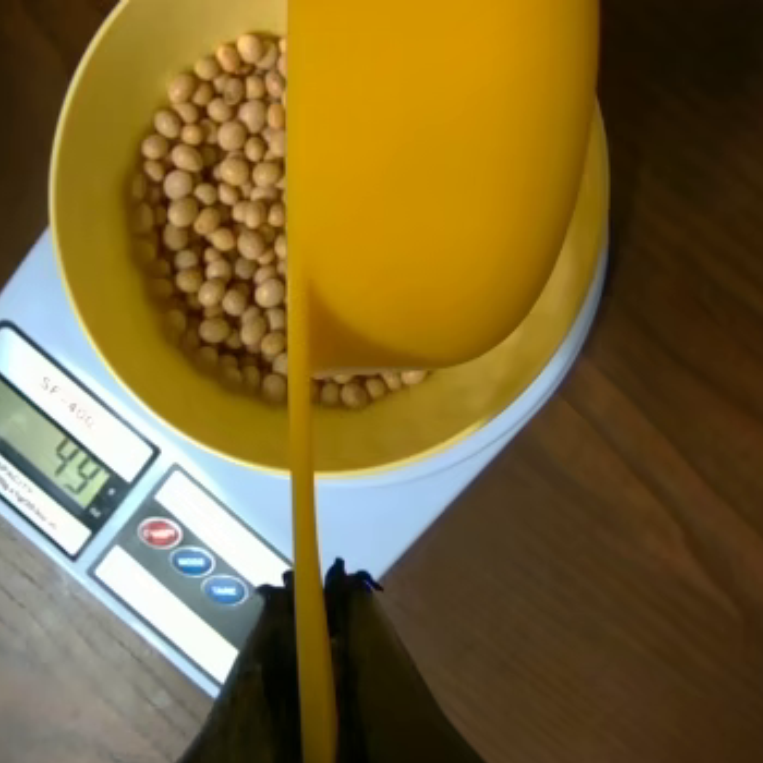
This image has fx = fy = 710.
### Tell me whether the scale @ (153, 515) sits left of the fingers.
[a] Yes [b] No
[a]

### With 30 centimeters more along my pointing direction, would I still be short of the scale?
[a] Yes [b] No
[b]

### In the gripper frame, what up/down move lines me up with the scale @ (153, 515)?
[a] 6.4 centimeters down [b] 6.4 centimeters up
[a]

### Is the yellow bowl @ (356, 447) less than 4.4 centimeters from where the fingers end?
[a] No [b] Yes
[a]

